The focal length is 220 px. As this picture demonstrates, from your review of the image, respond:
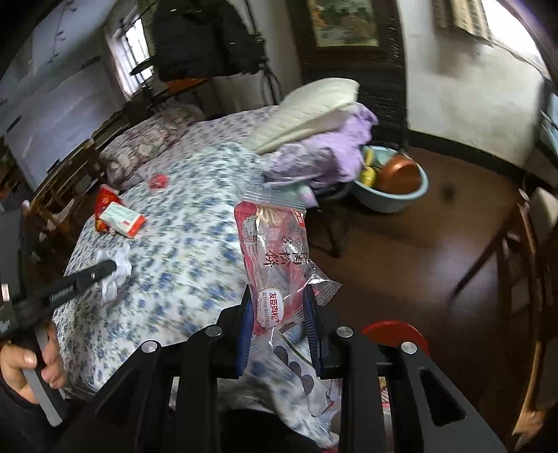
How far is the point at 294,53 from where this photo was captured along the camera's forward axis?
3.146ft

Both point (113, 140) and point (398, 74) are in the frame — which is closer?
point (398, 74)

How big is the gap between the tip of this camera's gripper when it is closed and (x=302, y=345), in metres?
0.041

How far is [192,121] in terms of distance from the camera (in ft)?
4.536

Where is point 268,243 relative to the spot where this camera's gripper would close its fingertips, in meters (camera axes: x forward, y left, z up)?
(-0.010, 0.007, 0.034)

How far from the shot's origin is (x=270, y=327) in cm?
11.2

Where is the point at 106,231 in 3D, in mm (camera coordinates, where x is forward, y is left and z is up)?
(362, 384, 14)

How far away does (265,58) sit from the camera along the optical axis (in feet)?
3.177

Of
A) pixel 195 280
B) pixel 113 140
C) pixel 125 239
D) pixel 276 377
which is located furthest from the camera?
pixel 113 140

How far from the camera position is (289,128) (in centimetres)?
53.0

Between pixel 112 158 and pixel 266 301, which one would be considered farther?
pixel 112 158

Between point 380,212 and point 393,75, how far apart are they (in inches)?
28.58

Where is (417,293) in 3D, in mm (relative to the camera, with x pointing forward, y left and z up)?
(621, -480, -197)

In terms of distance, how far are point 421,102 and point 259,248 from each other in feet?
4.777

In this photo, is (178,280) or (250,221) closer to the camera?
(250,221)

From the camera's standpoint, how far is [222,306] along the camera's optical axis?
0.200 meters

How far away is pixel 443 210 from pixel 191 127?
1.711m

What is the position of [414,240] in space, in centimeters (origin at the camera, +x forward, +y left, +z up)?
(75.4, -54.6, -1.2)

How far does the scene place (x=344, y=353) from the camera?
70 millimetres

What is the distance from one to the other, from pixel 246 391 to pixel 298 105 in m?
0.650

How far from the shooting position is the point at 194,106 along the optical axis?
141.3cm

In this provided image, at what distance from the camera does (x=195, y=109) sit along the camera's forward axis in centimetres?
139.9

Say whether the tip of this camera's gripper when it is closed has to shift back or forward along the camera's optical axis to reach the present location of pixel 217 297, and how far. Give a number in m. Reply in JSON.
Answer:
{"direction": "forward", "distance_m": 0.078}

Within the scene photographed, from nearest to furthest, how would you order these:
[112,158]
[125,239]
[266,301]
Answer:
[266,301] → [125,239] → [112,158]

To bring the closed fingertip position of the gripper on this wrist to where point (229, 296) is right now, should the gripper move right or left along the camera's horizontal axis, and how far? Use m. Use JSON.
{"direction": "left", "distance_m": 0.052}

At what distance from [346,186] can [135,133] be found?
1.495 metres

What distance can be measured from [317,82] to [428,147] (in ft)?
2.929
